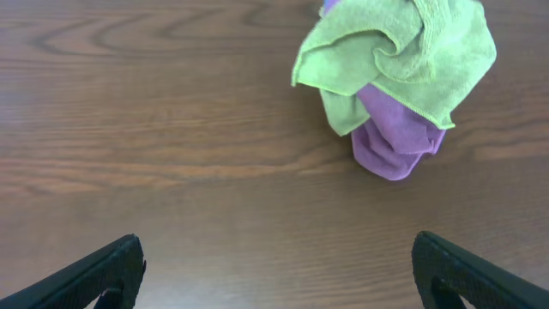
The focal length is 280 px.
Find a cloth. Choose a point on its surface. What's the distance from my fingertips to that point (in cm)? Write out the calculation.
Where the fingertips would meet: pixel (271, 255), depth ~ 9.5 cm
Cloth: pixel (413, 47), depth ~ 28.1 cm
Forward = object depth - fingertip depth = 28.1 - 9.5 = 18.6 cm
Right of the fingertips ~ 14.4 cm
Down from the fingertips ~ -14.2 cm
Straight-line distance = sqrt(forward**2 + right**2 + down**2) = sqrt(18.6**2 + 14.4**2 + (-14.2)**2) = 27.5 cm
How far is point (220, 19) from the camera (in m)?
0.441
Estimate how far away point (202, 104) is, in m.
0.387
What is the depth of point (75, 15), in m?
0.451
